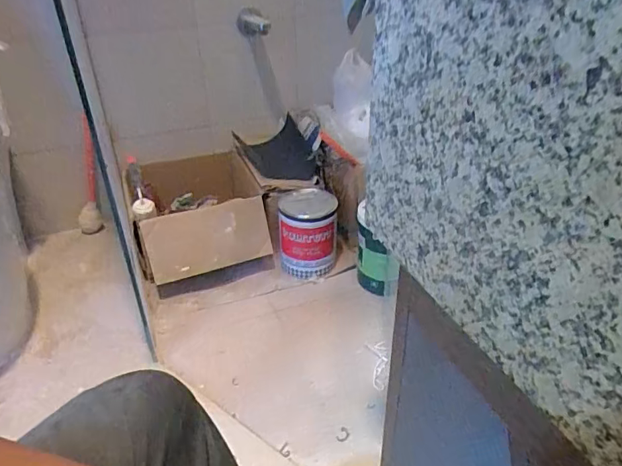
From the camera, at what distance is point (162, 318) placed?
1.31 metres

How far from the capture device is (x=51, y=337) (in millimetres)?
1261

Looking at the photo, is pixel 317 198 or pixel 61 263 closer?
pixel 317 198

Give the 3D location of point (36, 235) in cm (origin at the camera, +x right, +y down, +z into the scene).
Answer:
(-89.9, 0.8, 160.1)

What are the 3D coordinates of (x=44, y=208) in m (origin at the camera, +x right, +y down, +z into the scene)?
(-0.850, -0.077, 1.558)

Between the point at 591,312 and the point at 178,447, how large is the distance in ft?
1.22

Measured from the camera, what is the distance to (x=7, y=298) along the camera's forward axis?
3.727 feet

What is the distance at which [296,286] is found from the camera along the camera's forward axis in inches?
55.23

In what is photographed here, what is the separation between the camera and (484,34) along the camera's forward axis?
0.22 meters

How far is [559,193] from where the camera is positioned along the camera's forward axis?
0.20 m

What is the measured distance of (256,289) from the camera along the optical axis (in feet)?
4.56

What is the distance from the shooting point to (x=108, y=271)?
4.702 ft

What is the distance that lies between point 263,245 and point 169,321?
0.33 meters

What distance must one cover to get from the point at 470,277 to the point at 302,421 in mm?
844

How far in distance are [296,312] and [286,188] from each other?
381mm

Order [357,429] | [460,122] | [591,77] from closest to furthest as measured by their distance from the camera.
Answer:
[591,77], [460,122], [357,429]

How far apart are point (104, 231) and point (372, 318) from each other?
0.94 meters

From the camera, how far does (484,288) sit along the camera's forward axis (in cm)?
25.9

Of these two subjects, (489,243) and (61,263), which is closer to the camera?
(489,243)

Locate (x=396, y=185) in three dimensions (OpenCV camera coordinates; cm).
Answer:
(5.6, -3.1, 32.2)

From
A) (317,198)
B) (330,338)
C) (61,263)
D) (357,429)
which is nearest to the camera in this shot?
(357,429)

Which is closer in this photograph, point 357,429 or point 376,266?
point 357,429

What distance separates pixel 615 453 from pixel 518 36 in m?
0.18
